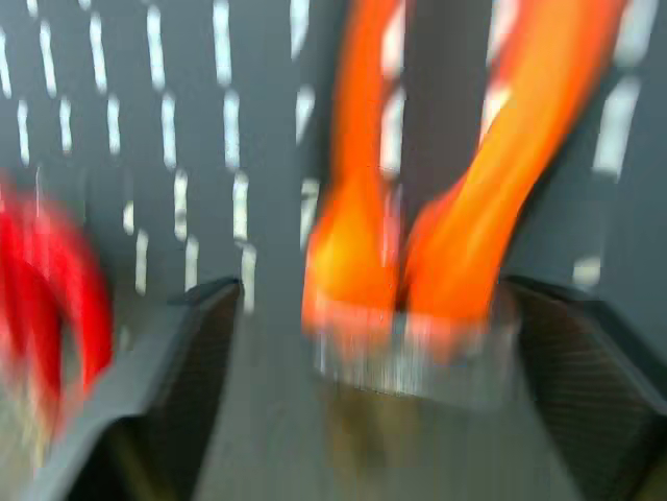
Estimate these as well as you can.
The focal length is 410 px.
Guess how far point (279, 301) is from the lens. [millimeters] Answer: Approximately 131 mm.
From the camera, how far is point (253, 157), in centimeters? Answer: Approximately 12 cm.
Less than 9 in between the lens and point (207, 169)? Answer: Yes.
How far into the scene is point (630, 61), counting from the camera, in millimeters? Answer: Approximately 84 mm.
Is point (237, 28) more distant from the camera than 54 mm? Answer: Yes.
